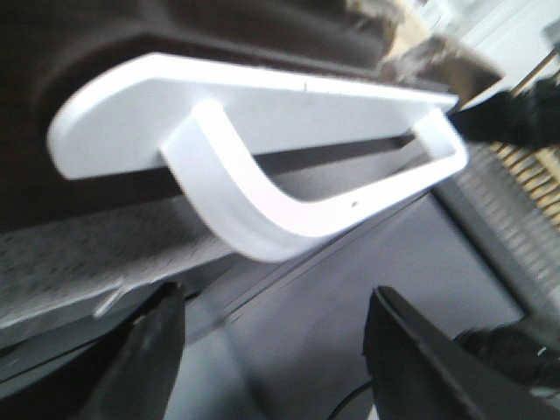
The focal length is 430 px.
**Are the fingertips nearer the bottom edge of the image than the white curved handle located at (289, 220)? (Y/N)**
Y

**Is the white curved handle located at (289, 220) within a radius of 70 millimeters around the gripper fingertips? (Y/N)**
Y

